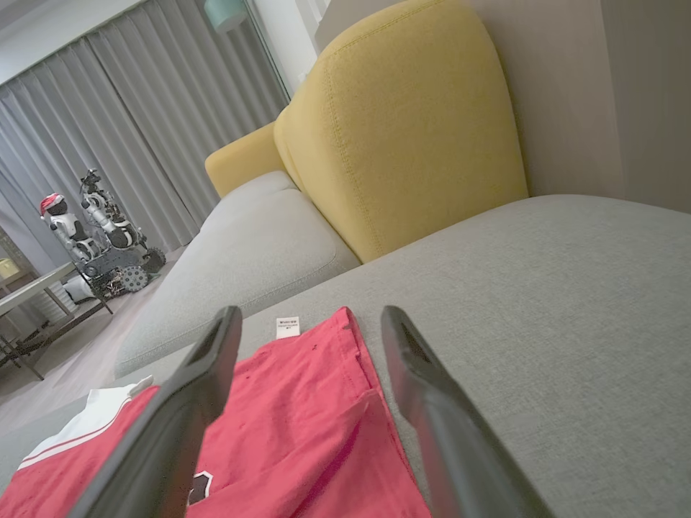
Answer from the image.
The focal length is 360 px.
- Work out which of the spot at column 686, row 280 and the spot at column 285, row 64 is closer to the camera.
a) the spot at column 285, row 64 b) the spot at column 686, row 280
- b) the spot at column 686, row 280
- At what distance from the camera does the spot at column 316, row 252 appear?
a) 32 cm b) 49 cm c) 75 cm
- c) 75 cm
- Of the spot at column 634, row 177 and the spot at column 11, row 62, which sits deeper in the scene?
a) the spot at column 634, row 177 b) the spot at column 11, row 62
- b) the spot at column 11, row 62
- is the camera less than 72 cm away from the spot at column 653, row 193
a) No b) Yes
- b) Yes
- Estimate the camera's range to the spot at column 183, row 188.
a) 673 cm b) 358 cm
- b) 358 cm
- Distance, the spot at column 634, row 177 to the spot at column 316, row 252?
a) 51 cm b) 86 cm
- a) 51 cm
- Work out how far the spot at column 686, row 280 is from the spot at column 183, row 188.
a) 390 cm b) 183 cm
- a) 390 cm
